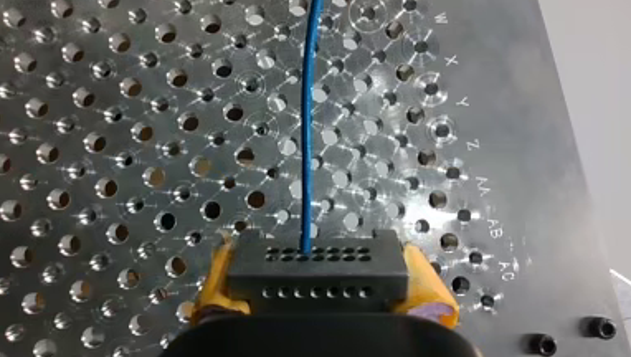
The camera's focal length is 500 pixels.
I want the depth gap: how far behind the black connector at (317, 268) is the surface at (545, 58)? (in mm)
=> 129
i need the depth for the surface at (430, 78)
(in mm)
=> 232
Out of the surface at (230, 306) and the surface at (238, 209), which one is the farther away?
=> surface at (238, 209)
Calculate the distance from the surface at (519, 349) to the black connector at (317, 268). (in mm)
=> 159
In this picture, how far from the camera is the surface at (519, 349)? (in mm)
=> 226
